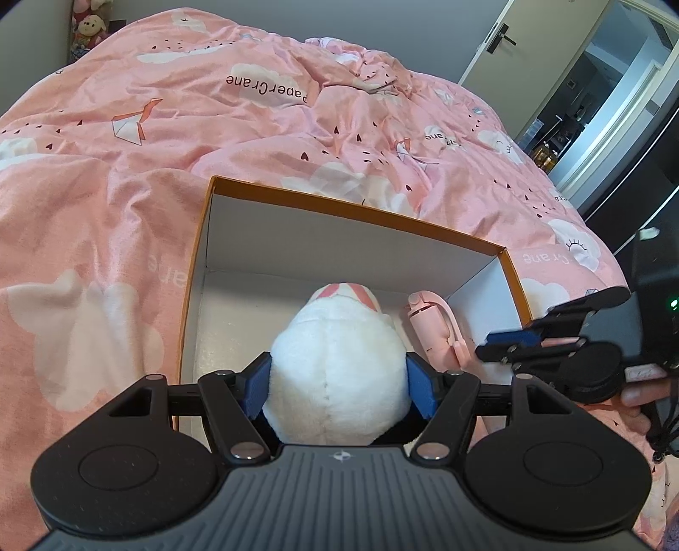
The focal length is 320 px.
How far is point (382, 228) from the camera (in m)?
0.272
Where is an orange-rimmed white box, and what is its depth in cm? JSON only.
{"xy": [339, 208], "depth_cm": 24.8}
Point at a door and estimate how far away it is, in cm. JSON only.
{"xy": [501, 38], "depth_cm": 142.5}
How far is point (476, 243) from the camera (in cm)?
30.2
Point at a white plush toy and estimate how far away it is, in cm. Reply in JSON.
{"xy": [335, 339], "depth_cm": 13.4}
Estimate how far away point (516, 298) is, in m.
0.294
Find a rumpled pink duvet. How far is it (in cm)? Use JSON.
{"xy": [127, 211], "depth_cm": 24.5}
